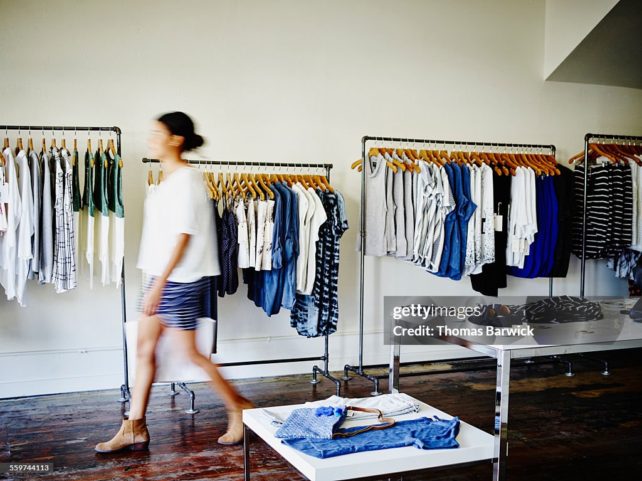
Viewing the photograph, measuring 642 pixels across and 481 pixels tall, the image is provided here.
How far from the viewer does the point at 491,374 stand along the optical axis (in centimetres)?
480

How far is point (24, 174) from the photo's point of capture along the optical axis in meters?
3.74

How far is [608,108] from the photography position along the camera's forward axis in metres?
5.78

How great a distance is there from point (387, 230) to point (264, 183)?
94 cm

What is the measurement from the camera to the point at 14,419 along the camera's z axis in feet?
12.1

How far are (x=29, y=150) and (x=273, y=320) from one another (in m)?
2.03

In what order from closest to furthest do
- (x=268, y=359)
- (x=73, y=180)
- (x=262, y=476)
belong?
(x=262, y=476), (x=73, y=180), (x=268, y=359)

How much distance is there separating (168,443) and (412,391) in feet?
5.65

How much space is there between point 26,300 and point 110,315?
0.64m

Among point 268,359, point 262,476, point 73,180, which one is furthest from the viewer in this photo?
point 268,359

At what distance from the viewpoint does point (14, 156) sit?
386cm

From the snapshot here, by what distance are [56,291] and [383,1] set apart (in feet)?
10.5

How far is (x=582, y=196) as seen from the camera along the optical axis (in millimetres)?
5172

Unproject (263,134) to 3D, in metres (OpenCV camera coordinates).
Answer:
(-0.42, -0.78, 4.68)

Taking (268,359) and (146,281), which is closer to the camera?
(146,281)

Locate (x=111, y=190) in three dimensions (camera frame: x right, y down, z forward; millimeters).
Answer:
(-1280, -307, 3908)

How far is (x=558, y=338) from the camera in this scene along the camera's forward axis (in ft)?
8.11

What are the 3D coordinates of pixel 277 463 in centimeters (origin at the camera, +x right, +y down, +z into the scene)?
(-21, 106, 303)

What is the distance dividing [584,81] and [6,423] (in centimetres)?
518

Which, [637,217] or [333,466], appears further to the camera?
[637,217]

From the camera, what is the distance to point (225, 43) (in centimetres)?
456

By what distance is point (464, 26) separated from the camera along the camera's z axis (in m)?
5.22

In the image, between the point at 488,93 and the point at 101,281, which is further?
the point at 488,93
